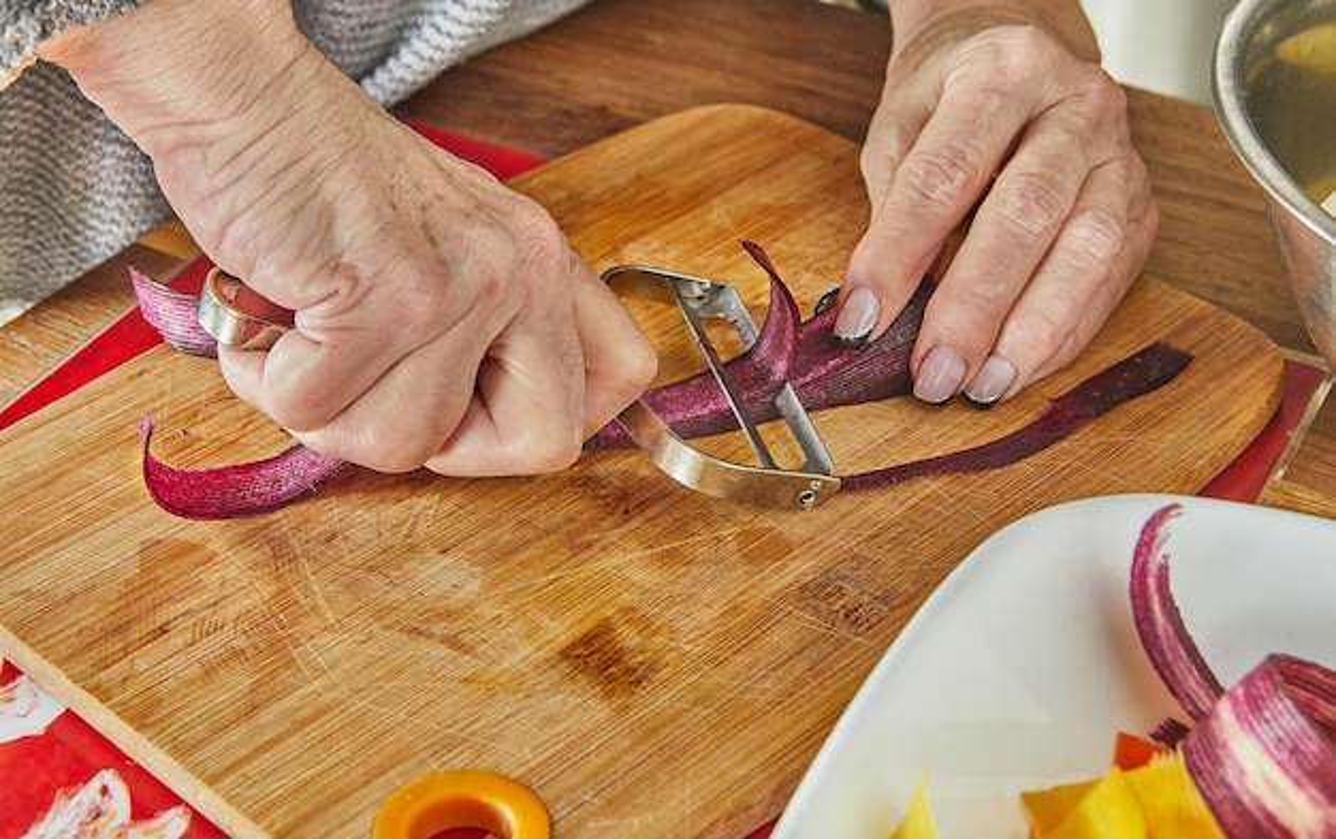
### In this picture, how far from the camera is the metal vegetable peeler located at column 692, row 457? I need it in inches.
Around 20.3 inches.

